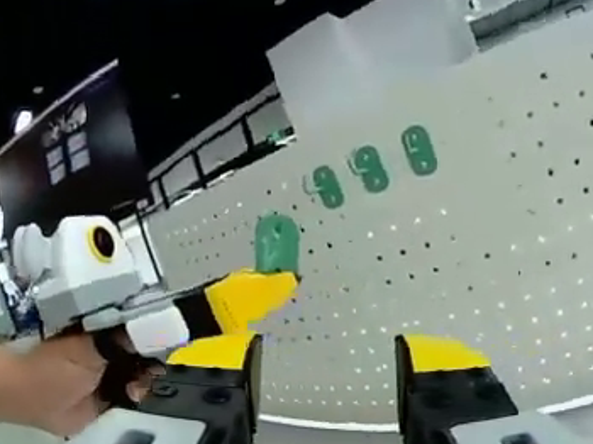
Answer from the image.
> Tell me the distance from the camera to the surface at (476, 312).
306 mm
> Tell me the distance from the camera to the surface at (446, 29).
2282 mm
> Tell me the distance from the camera to the surface at (77, 324).
192 mm
